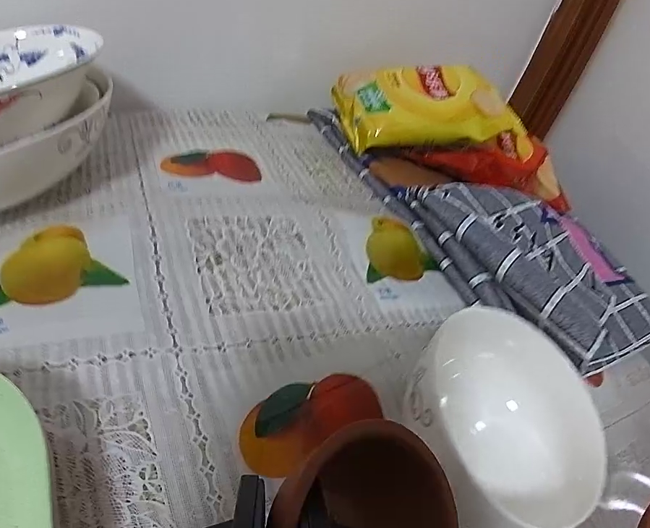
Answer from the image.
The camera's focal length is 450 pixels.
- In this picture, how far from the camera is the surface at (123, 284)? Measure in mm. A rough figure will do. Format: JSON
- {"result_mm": 233}
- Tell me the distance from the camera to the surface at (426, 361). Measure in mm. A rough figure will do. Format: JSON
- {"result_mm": 191}
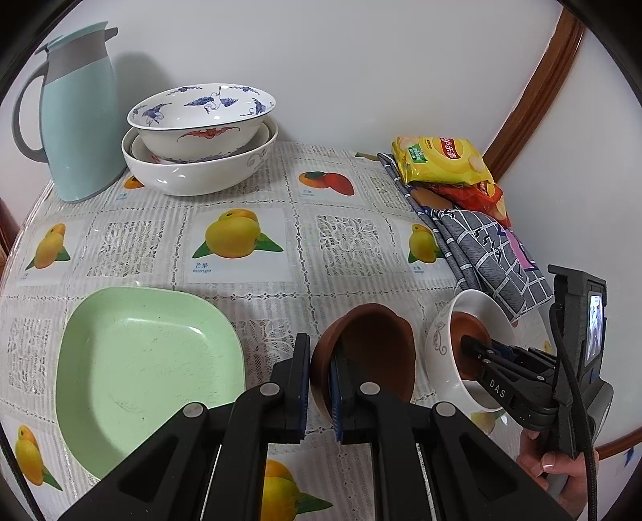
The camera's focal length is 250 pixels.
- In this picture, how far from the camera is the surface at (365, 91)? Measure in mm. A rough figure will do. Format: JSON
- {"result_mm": 332}
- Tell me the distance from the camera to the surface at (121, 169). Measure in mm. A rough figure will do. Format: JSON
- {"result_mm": 240}
